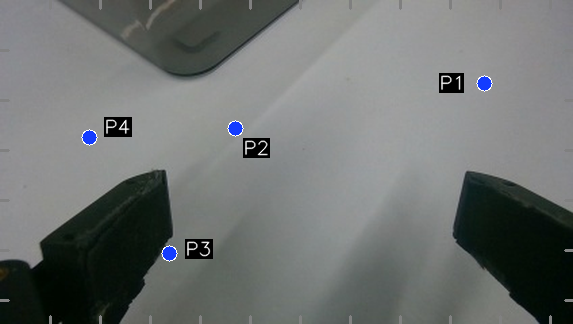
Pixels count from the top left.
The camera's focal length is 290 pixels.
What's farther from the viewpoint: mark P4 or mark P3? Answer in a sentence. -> Of mark P4 and mark P3, the more remote from the camera is mark P4.
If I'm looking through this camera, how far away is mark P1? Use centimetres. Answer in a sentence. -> Mark P1 is at a depth of 15.9 cm.
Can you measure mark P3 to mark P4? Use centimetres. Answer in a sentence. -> The distance separating mark P3 and mark P4 is roughly 7.5 cm.
